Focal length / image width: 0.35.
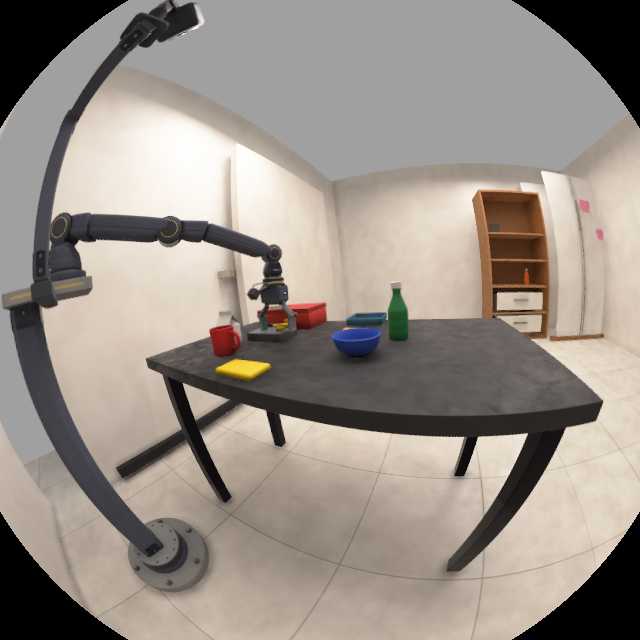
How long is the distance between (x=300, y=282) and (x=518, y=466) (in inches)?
85.92

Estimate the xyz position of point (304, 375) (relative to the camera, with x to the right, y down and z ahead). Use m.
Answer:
(-0.029, 0.103, 0.409)

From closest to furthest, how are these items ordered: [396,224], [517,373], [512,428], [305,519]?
[512,428] → [517,373] → [305,519] → [396,224]

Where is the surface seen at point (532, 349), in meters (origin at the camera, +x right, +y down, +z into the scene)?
(0.466, 0.065, 0.333)

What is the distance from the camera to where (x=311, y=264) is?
8.053 feet

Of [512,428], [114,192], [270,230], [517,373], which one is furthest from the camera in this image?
[270,230]

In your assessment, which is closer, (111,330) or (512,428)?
(512,428)

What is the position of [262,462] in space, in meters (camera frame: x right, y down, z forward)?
(-0.308, 0.762, 1.009)

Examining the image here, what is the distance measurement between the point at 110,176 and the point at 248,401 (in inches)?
56.41

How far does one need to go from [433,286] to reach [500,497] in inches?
133.11

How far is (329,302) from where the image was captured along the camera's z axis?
2.879 m

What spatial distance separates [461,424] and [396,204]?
3.704 m

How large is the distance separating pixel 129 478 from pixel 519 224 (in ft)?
15.636

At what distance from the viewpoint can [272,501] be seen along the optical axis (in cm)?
74.8

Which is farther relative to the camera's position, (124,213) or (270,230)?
(270,230)

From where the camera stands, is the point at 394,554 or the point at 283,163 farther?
the point at 283,163

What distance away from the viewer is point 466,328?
0.573 m

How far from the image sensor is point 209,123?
1.196 m

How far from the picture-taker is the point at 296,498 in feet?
2.514

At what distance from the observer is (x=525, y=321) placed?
2.068 m

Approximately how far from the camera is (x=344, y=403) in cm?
29.8

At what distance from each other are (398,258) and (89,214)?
3625 mm

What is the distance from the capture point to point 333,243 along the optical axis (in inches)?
137.15
